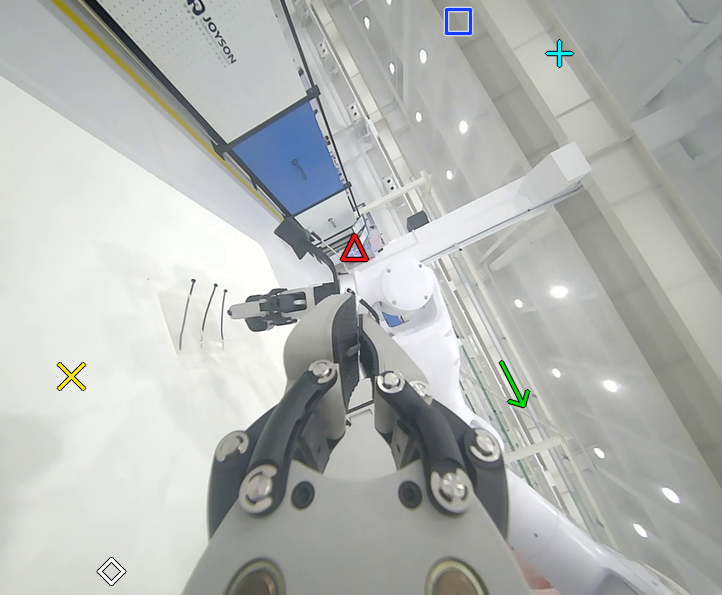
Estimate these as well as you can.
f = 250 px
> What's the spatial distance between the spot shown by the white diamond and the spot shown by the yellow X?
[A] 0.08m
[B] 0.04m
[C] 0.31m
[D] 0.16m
D
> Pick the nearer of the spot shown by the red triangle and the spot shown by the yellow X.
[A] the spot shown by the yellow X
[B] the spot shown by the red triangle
A
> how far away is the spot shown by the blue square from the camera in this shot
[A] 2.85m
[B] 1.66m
A
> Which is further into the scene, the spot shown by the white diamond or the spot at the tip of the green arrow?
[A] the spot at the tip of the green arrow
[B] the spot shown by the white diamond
A
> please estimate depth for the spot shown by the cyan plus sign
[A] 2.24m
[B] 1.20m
A
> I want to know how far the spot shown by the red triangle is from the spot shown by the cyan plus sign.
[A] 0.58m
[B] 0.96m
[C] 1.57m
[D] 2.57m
D
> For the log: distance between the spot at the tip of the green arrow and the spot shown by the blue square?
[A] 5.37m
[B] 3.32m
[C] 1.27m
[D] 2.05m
A
